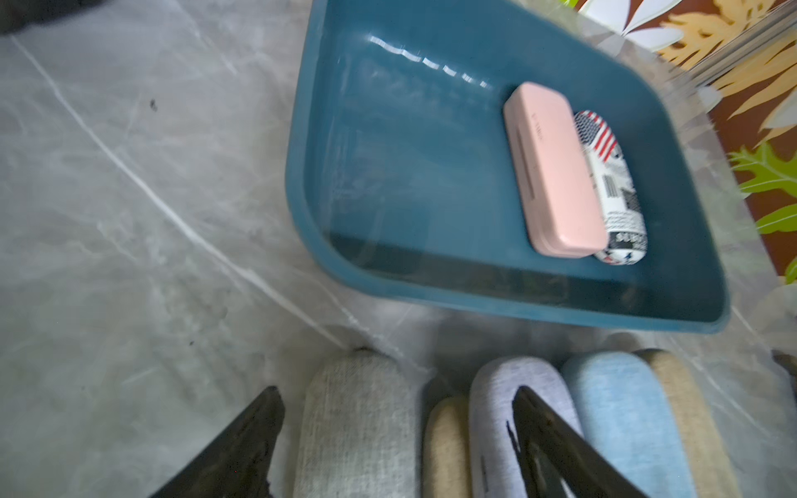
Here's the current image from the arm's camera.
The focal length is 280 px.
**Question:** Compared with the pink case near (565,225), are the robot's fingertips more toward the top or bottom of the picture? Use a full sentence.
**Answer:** The robot's fingertips are nearer the bottom of the picture than the pink case near (565,225).

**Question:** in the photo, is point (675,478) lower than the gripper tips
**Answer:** Yes.

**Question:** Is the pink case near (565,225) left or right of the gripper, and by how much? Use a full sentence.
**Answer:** The left/right gap between the gripper fingers and the pink case near (565,225) measures 14.2 centimetres to the right.

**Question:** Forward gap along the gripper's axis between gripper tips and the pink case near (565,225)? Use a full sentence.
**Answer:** For the fingertips to be even with the pink case near (565,225), the arm must advance 15.3 centimetres.

